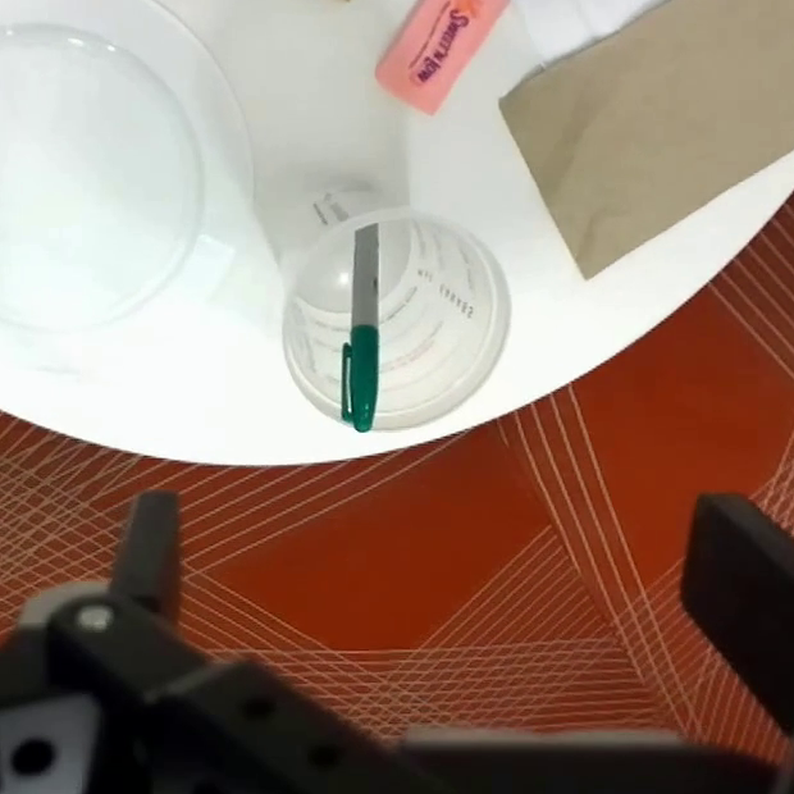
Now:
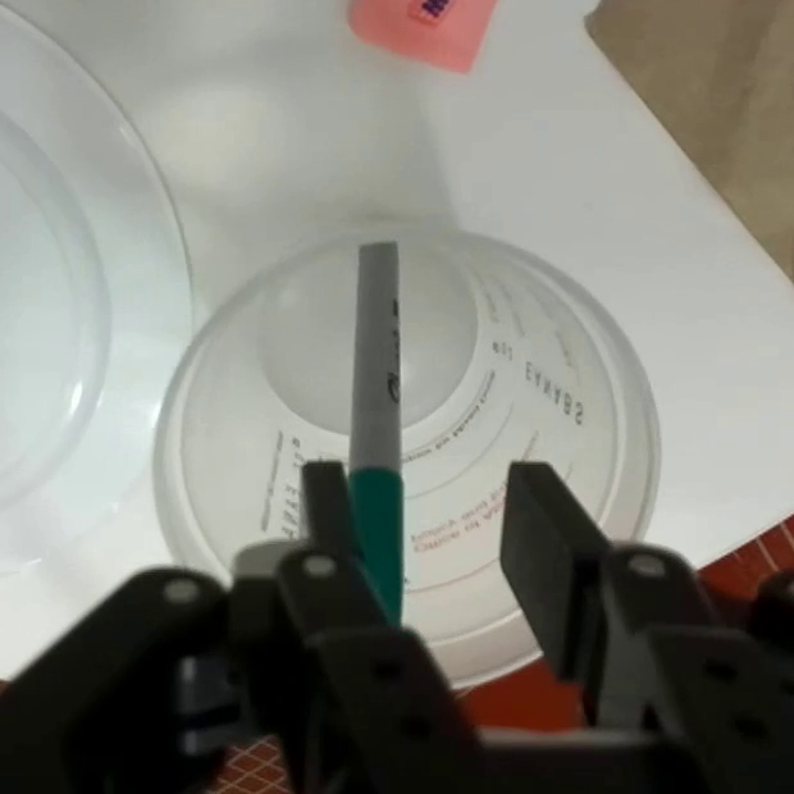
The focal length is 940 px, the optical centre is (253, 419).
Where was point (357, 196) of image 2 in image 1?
[357, 173]
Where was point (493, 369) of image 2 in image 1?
[416, 285]
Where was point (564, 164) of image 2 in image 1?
[471, 176]
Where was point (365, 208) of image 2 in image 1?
[360, 181]
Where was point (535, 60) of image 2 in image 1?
[468, 116]
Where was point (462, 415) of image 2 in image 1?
[403, 307]
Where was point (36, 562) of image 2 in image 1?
[119, 362]
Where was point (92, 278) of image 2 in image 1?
[196, 193]
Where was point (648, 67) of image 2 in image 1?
[525, 132]
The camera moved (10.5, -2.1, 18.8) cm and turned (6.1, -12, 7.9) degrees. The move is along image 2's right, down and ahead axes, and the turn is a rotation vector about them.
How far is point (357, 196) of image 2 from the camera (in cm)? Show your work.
Same point in image 1: (357, 173)
Lens distortion: small
Corrected for the turn = (357, 173) rotated by (-6.1, 12, -7.9) degrees = (529, 244)
Shift in x = 529 - 357 = 172 px
Pixels from centre = 529 - 253 = 276 px
Depth = (focal length * move right - pixels from centre * move ahead) / shift = (940 * 10.5 - 276 * 18.8) / 172 = (9870 - 5188.8) / 172 = 4681.2 / 172 = 27.2 cm
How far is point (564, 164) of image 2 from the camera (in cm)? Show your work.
Same point in image 1: (471, 176)
Lens distortion: small
Corrected for the turn = (471, 176) rotated by (-6.1, 12, -7.9) degrees = (652, 225)
Shift in x = 652 - 564 = 88 px
Pixels from centre = 652 - 253 = 399 px
Depth = (focal length * move right - pixels from centre * move ahead) / shift = (940 * 10.5 - 399 * 18.8) / 88 = (9870 - 7501.2) / 88 = 2368.8 / 88 = 26.9 cm
